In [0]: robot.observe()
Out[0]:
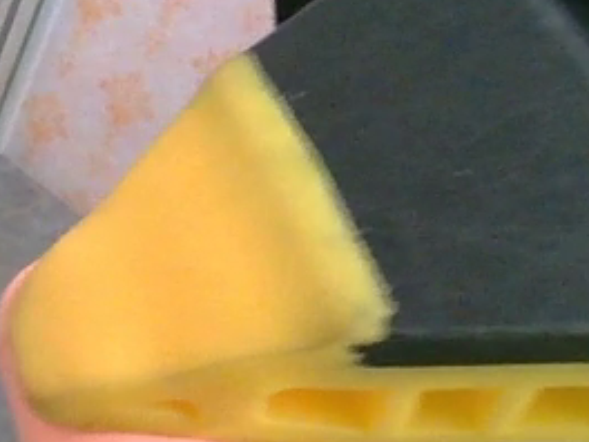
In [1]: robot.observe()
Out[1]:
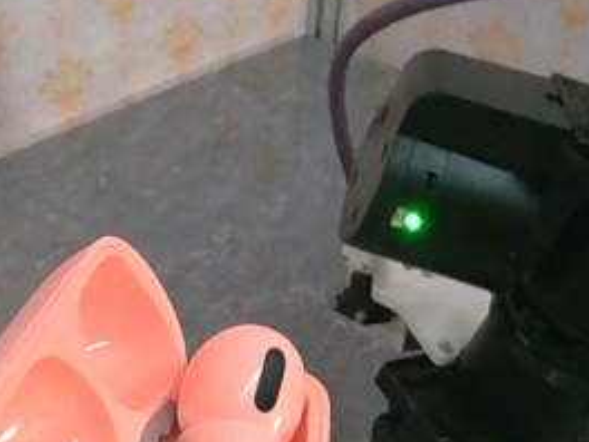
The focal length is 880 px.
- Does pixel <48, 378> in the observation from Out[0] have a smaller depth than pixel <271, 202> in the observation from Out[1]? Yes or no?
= yes
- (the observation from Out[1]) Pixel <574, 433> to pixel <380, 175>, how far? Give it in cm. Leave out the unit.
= 13.5
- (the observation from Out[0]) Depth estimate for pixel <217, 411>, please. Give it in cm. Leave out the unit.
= 8.4
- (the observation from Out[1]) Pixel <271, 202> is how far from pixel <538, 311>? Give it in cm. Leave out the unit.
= 40.6
